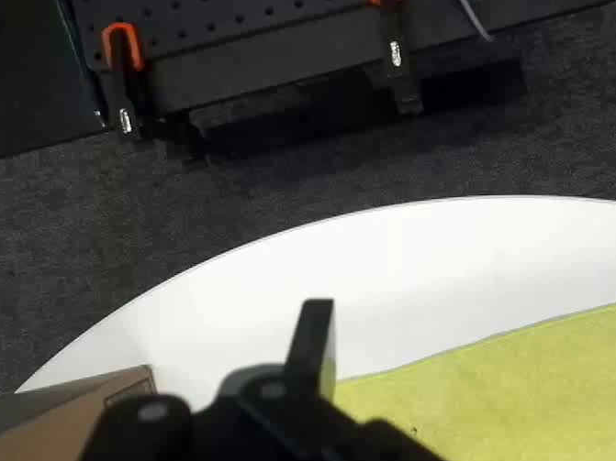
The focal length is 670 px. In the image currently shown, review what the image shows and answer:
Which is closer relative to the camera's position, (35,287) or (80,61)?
(80,61)

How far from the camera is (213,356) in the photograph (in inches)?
24.99

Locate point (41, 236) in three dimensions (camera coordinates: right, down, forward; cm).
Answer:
(-56.6, 1.4, 153.3)

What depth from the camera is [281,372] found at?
12.2 centimetres

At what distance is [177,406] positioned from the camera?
112 mm

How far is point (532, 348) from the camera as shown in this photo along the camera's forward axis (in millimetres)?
566

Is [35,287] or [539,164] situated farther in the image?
[35,287]

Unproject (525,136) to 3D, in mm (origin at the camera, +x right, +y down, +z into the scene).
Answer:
(430, -187, 1289)

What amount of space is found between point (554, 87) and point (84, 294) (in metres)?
1.073

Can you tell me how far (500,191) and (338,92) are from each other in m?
0.383

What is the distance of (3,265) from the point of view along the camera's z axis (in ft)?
5.111

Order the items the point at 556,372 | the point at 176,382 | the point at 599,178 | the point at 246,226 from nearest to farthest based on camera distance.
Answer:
the point at 556,372 < the point at 176,382 < the point at 599,178 < the point at 246,226

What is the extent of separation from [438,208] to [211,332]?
0.777 ft

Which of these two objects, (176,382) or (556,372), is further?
(176,382)

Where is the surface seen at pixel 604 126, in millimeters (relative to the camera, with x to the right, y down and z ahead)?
(578, -203, 1255)

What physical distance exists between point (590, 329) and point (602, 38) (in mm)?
896

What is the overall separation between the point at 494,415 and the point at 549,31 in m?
0.938

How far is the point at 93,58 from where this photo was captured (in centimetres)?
60.4

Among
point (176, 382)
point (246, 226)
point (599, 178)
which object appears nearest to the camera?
point (176, 382)

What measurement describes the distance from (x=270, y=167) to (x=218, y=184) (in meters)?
0.116

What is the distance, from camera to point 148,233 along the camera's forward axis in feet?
4.842

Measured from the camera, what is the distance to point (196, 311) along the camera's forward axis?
0.636 metres

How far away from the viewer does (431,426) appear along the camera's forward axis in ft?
1.936
